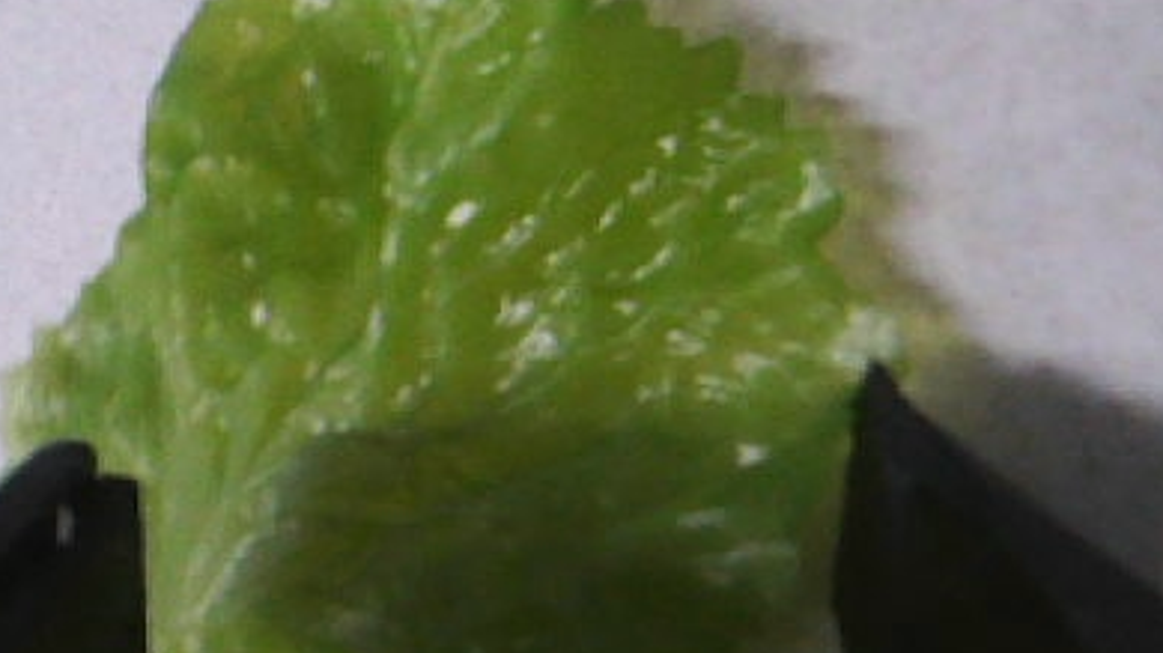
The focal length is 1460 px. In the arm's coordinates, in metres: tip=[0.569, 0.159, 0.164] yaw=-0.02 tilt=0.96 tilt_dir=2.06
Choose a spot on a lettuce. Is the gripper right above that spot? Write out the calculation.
Lettuce: at (466, 347)
Going straight down, the gripper lands at: (554, 553)
Gap right in the image ~ -0.007 m
Gap up in the image ~ 0.019 m
Image right, in the arm's axes = (cos(yaw), sin(yaw)) = (cos(-0.02), sin(-0.02)) = (1.000, -0.020)
Image up, in the arm's axes = (-sin(yaw), cos(yaw)) = (0.020, 1.000)
Move = gap right * image right + gap up * image up = -0.007 * (1.000, -0.020) + 0.019 * (0.020, 1.000) = (-0.007, 0.019) m
Target = tip + move = (0.569, 0.159) + (-0.007, 0.019) = (0.562, 0.178) m
Distance to move = sqrt((-0.007)**2 + 0.019**2) = 0.02025 m
Lined up (within 0.02 m)? 0.02025 >= 0.02, so no
